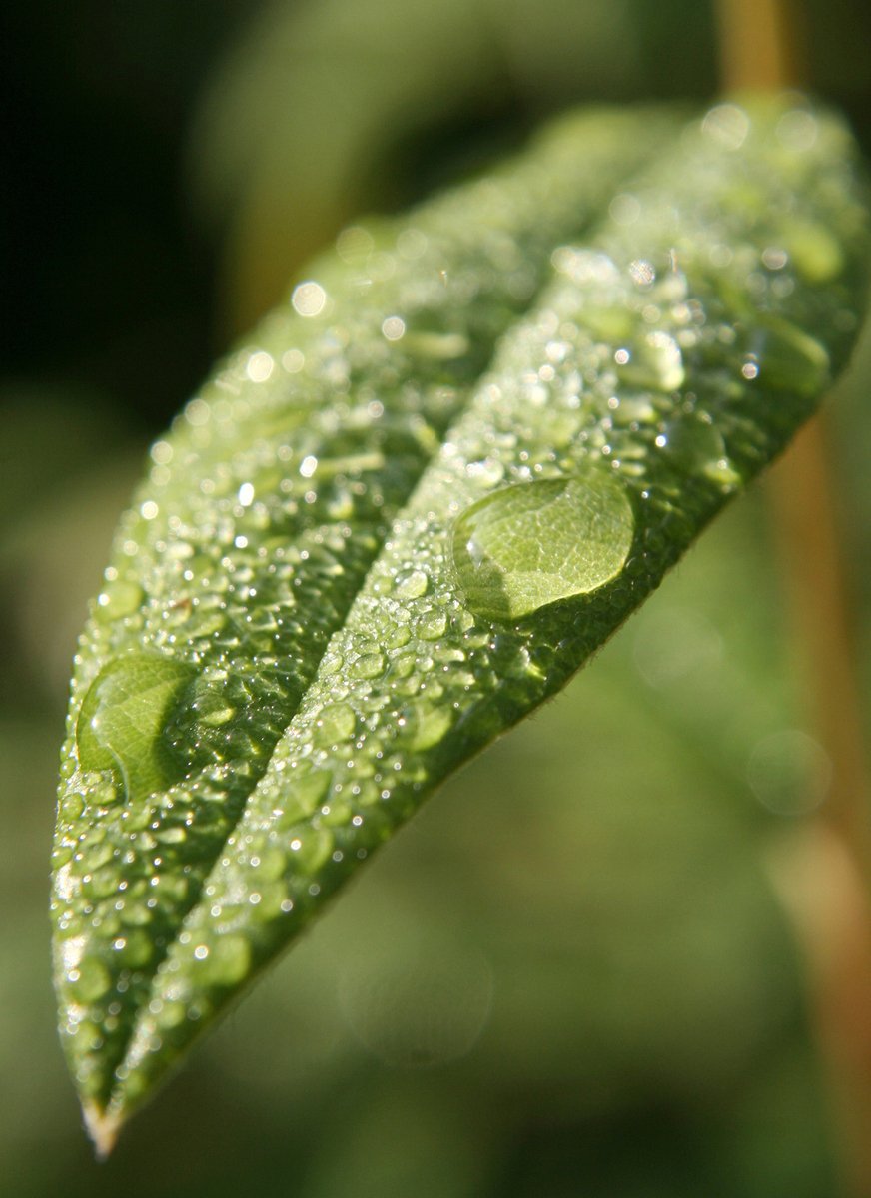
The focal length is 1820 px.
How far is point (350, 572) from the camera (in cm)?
5.8
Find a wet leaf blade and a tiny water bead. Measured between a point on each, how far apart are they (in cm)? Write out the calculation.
Wet leaf blade: pixel (276, 550), depth ≈ 5.9 cm
Tiny water bead: pixel (542, 543), depth ≈ 5.7 cm
Difference in the image plane ≈ 0.9 cm
Depth difference = 5.9 - 5.7 = 0.2 cm
Distance = sqrt(difference in the image plane^2 + depth difference^2) = sqrt(0.9^2 + 0.2^2) = 0.9 cm
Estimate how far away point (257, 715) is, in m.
0.054
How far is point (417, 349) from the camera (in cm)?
6.8
